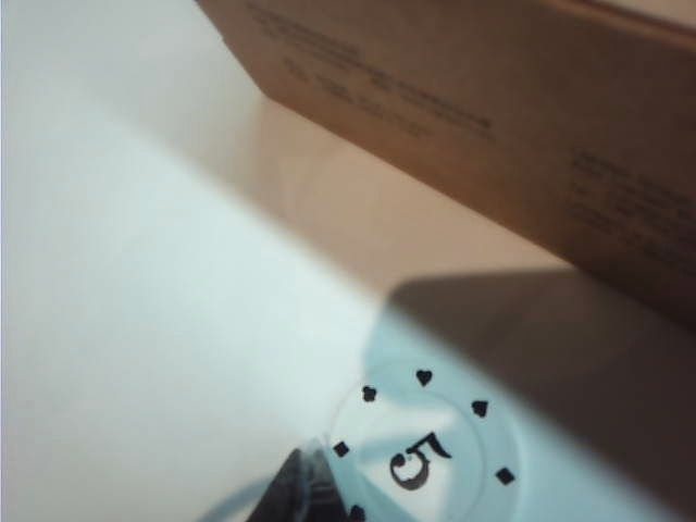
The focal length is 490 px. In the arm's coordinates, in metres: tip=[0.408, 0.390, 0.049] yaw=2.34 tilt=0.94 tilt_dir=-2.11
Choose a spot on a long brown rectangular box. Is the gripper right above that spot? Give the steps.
Long brown rectangular box: pixel (545, 111)
Spot straight below the gripper: (317, 451)
Error right in the picture ≈ 0.047 m
Error up in the picture ≈ 0.038 m
Picture right, in the arm's axes = (cos(yaw), sin(yaw)) = (cos(2.34), sin(2.34)) = (-0.696, 0.718)
Picture up, in the arm's axes = (-sin(yaw), cos(yaw)) = (-0.718, -0.696)
Move = error right × picture right + error up × picture up = 0.047 × (-0.696, 0.718) + 0.038 × (-0.718, -0.696) = (-0.060, 0.007) m
New position = tip + move = (0.408, 0.390) + (-0.060, 0.007) = (0.348, 0.397) m
Distance to move = √((-0.060)² + 0.007²) = 0.060 m
Lined up (within 0.02 m)? 0.060 ≥ 0.02, so no
